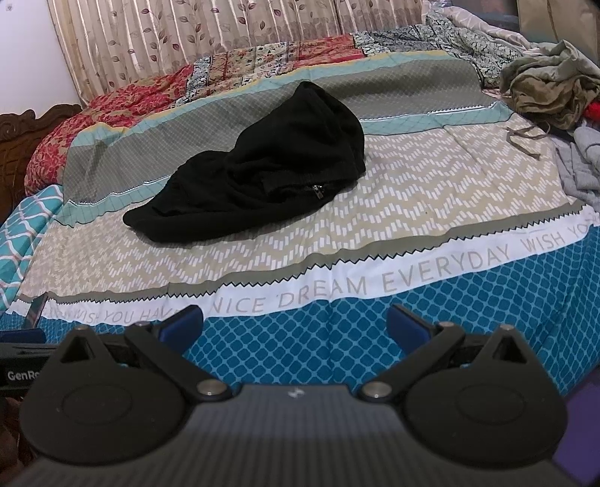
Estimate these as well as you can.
[request] Along the viewing direction, how far away is point x=264, y=194? Round it.
[reply] 0.38 metres
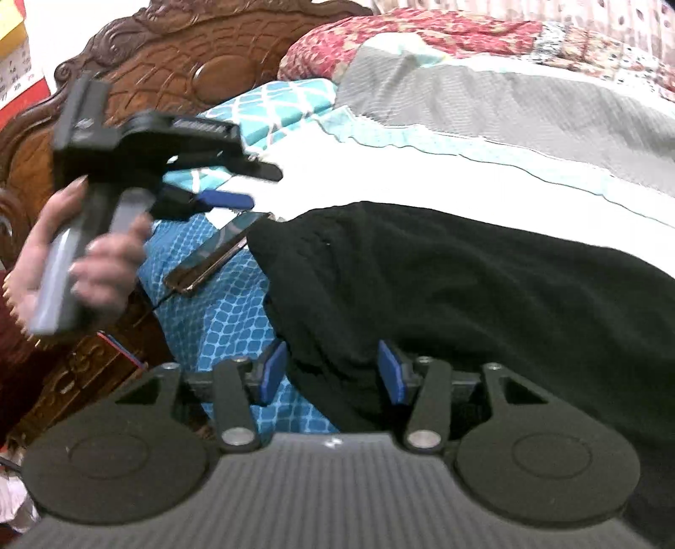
[request] Along the viewing direction, how far away is point x=559, y=408? Round it.
[reply] 0.06 metres
